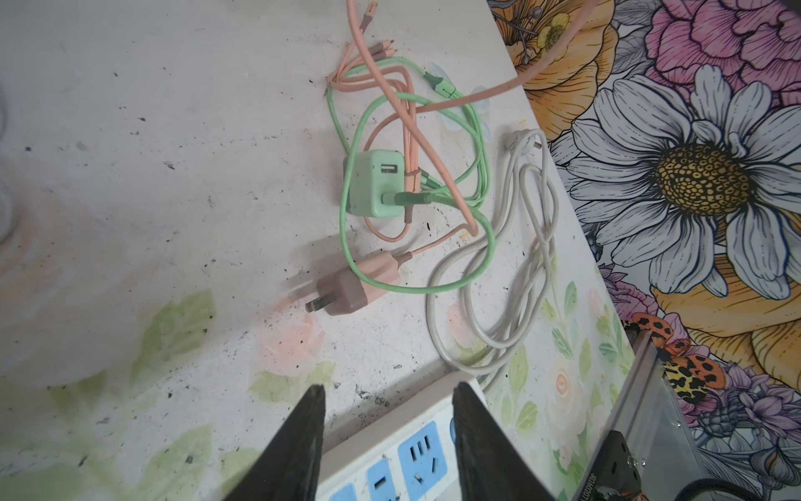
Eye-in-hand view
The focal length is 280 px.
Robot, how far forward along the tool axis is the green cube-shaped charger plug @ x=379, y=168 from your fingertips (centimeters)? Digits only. 13.5
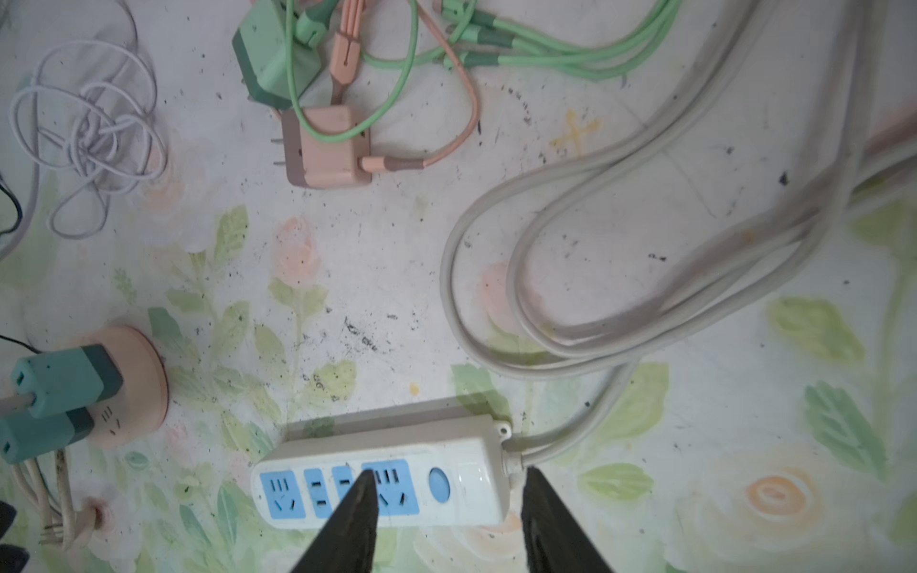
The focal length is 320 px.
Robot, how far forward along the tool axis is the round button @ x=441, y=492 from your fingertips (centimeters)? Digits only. 6.1
